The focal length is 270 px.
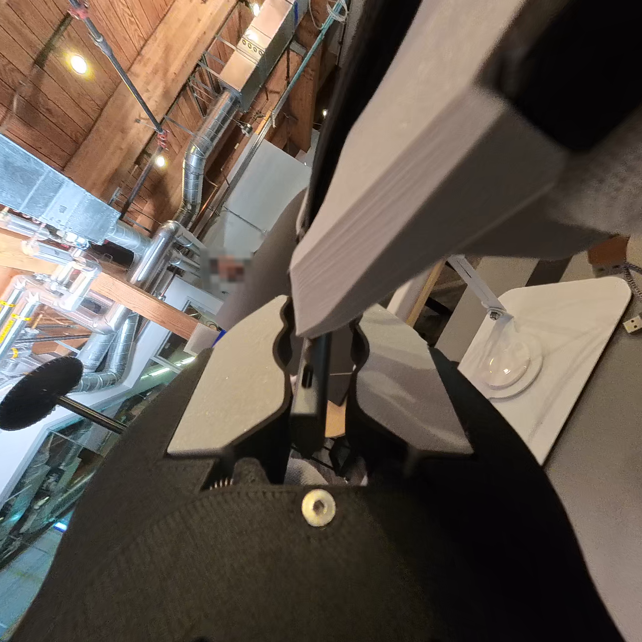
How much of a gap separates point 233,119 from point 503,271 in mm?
4017

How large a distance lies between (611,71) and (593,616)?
70mm

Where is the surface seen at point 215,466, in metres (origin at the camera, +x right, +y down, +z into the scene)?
(-0.024, 0.033, 0.060)

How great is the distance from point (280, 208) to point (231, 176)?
88.6 cm

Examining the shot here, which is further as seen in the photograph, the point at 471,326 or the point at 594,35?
the point at 471,326

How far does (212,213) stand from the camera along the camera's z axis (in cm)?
410.4

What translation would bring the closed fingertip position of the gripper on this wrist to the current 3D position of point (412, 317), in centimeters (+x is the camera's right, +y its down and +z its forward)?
(8.7, 0.7, 11.6)

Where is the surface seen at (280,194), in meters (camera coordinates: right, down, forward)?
(-0.686, -2.136, 4.546)

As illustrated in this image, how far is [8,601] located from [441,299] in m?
6.41

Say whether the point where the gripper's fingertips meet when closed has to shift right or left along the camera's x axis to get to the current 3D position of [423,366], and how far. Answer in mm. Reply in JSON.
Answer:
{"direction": "right", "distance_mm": 32}

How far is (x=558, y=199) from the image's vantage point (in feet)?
0.11

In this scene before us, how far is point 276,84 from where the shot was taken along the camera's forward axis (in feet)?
15.07

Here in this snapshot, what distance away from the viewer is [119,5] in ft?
7.17

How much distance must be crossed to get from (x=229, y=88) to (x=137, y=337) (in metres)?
3.19

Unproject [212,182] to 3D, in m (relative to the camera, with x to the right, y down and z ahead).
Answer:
(-1.601, -2.050, 3.975)

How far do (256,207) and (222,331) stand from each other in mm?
3602

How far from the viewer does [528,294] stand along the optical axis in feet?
1.16

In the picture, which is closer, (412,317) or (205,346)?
(412,317)

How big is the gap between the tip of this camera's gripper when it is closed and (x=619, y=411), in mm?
252

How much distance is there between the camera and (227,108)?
2901 mm

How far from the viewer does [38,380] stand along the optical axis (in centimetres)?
130.8

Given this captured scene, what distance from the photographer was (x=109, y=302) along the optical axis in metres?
2.80

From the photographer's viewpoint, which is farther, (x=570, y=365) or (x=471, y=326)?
(x=471, y=326)

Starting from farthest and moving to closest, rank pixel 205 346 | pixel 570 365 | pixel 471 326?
pixel 205 346 → pixel 471 326 → pixel 570 365

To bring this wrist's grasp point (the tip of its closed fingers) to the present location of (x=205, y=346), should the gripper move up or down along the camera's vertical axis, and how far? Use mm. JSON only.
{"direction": "down", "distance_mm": 152}

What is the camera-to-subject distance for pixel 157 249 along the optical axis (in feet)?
8.94

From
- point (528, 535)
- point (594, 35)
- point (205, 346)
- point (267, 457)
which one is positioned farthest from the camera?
point (205, 346)
